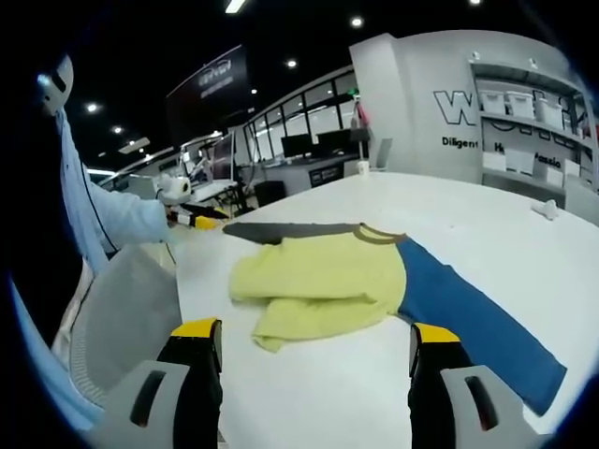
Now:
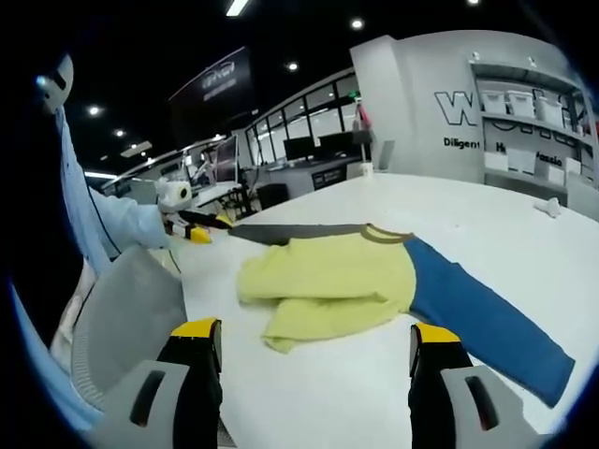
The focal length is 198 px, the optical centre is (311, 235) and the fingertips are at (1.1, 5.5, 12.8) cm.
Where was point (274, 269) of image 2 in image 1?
[267, 269]
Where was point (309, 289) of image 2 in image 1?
[301, 289]
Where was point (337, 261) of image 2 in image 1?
[329, 261]
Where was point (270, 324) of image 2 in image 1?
[259, 322]
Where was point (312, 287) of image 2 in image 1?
[304, 287]
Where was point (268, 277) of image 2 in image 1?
[260, 276]
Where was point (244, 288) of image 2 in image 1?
[237, 287]
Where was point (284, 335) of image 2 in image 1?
[273, 335]
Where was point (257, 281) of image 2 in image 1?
[250, 279]
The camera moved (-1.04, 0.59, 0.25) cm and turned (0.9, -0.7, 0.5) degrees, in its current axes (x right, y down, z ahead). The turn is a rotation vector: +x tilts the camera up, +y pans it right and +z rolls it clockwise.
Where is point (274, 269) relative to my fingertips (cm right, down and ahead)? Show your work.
In image 1: (267, 269)
Lens distortion: small
Corrected for the turn = (267, 269) rotated by (-0.9, 0.7, -0.5) degrees = (270, 272)
Shift in x = 270 - 274 = -4 px, too small to triangulate
Depth ≈ 38.3 cm
Right of the camera ≈ -7.3 cm
Down from the camera ≈ 6.9 cm
From the fingertips = (right, down, depth) - fingertips = (-7.3, 6.9, 38.3) - (1.1, 5.5, 12.8) = (-8.4, 1.4, 25.5) cm
If I closed now, would that point be between the fingertips? no
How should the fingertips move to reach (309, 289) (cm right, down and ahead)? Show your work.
In image 1: (301, 289)
Lens distortion: small
Corrected for the turn = (301, 289) rotated by (-0.9, 0.7, -0.5) degrees = (304, 292)
Shift in x = 304 - 309 = -5 px, too small to triangulate
Depth ≈ 29.5 cm
Right of the camera ≈ -0.4 cm
Down from the camera ≈ 8.3 cm
From the fingertips = (right, down, depth) - fingertips = (-0.4, 8.3, 29.5) - (1.1, 5.5, 12.8) = (-1.5, 2.8, 16.7) cm
If I closed now, would that point be between the fingertips? no
